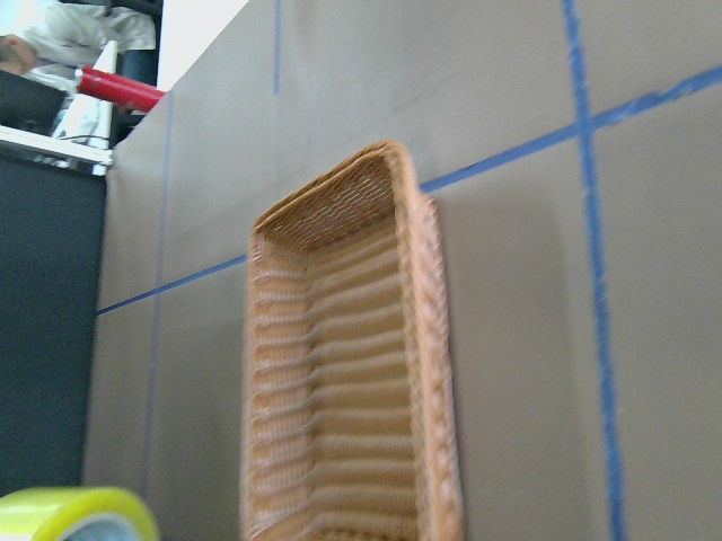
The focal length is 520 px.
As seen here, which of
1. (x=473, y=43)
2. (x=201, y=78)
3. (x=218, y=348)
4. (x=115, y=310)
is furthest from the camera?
(x=115, y=310)

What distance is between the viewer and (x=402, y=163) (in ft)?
1.257

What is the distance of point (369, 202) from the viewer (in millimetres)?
470

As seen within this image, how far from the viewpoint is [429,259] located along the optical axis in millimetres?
408

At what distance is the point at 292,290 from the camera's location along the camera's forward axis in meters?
0.559

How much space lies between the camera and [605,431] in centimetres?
31.7

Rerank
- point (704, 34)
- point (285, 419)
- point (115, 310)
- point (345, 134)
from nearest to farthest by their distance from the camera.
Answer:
point (704, 34), point (285, 419), point (345, 134), point (115, 310)

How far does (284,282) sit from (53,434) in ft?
2.998

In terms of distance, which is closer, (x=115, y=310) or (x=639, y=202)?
(x=639, y=202)

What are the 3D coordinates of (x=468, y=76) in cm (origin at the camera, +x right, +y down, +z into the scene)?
(8.9, -16.1, 43.6)

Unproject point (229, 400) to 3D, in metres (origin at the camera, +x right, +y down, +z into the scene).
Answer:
(-0.176, 0.175, 0.692)

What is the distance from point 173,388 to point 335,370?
0.440 m

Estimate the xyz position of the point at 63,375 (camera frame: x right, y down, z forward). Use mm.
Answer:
(-679, 244, 1183)

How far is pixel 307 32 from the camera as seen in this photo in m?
0.647

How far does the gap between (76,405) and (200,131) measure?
72.7 cm

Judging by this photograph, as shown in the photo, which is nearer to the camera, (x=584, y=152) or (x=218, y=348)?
(x=584, y=152)

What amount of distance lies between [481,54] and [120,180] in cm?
104.5

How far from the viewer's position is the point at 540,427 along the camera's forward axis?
349mm

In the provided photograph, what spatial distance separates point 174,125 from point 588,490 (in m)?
0.926

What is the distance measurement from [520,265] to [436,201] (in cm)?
10.3

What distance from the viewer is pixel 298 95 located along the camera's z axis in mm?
647

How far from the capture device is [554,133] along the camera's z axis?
36.7 centimetres

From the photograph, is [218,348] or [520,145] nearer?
[520,145]
